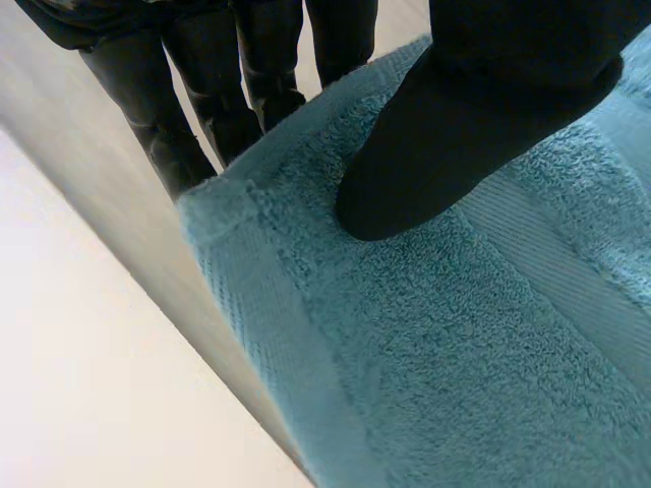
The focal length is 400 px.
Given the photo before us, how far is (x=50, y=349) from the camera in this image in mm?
432

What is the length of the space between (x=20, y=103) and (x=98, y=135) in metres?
0.134

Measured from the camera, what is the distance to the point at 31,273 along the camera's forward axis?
0.465 metres

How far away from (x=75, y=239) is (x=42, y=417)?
236 millimetres

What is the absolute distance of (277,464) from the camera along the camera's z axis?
0.500 m

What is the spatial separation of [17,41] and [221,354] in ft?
1.838

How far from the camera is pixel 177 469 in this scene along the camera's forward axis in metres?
0.415

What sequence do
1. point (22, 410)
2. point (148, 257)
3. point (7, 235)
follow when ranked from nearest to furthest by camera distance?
point (22, 410) → point (7, 235) → point (148, 257)

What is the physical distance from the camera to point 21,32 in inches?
23.48

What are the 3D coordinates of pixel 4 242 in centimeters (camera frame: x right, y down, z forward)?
(-38.0, -0.6, 46.7)

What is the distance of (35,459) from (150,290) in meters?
0.240

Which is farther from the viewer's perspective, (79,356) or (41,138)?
(41,138)

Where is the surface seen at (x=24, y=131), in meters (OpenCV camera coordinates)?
(-0.452, -0.174, 0.593)

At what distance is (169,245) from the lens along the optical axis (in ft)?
1.881

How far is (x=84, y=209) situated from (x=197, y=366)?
0.287 m

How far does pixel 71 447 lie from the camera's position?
0.397 m

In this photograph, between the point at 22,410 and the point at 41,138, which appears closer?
the point at 22,410

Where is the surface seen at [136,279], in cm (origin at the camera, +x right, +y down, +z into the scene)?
(-27.4, 4.6, 57.4)

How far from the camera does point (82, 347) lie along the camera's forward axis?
0.451m

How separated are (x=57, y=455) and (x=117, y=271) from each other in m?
0.241

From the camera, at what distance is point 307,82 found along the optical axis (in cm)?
55.6

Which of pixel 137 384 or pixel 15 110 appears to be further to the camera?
pixel 15 110

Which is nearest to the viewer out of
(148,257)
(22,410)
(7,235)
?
(22,410)
